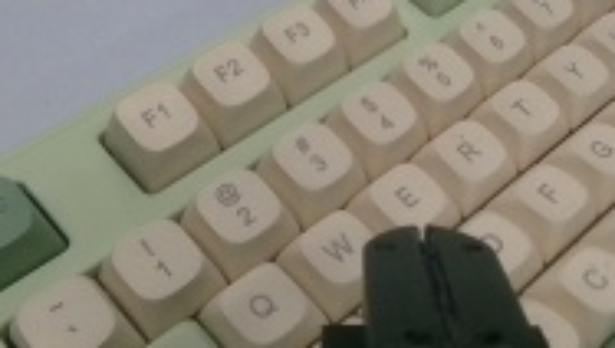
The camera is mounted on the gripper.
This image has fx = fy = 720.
> Tell me how far into the scene pixel 8,192 sits, measured from the camera. [mm]
137
> Kindly provide the distance between pixel 485,175 and pixel 93,54. [mm]
126
> Distance from camera: which is greater, pixel 93,54 or pixel 300,106?
pixel 93,54
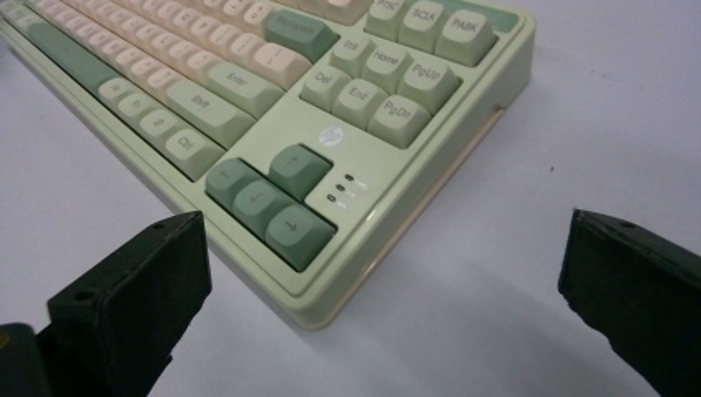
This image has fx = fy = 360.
> Tell me how far into the scene pixel 419,374 sits, measured from the camera. [mm]
116
> Kindly provide the distance between pixel 377,127 and pixel 170,72. [mm]
116
> Distance from camera: which is greater, pixel 201,75 or pixel 377,127?
pixel 201,75
